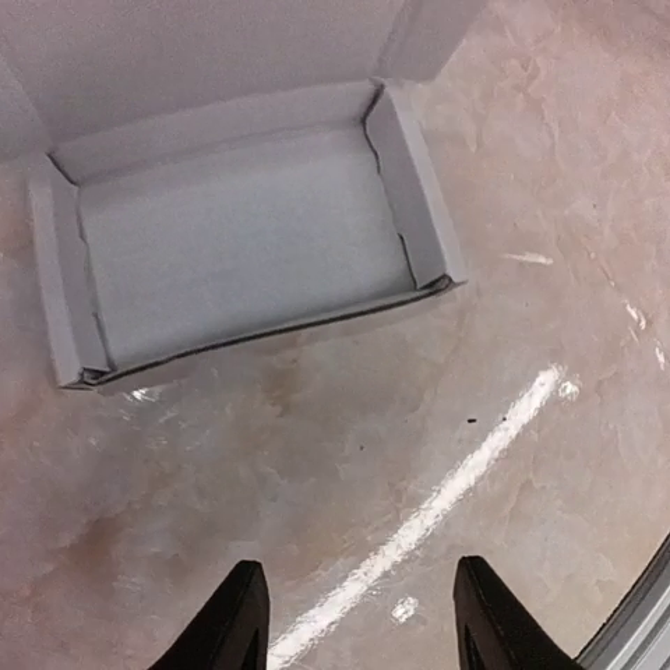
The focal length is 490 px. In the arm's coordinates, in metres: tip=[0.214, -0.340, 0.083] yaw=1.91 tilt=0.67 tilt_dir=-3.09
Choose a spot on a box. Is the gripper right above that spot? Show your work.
Box: pixel (222, 154)
Spot straight below the gripper: (313, 519)
Error right in the image ≈ -0.036 m
Error up in the image ≈ 0.137 m
Image right, in the arm's axes = (cos(yaw), sin(yaw)) = (cos(1.91), sin(1.91)) = (-0.333, 0.943)
Image up, in the arm's axes = (-sin(yaw), cos(yaw)) = (-0.943, -0.333)
Move = error right × image right + error up × image up = -0.036 × (-0.333, 0.943) + 0.137 × (-0.943, -0.333) = (-0.117, -0.080) m
New position = tip + move = (0.214, -0.340) + (-0.117, -0.080) = (0.097, -0.420) m
Length of the move = √((-0.117)² + (-0.080)²) = 0.142 m
Lined up (within 0.02 m)? 0.142 ≥ 0.02, so no
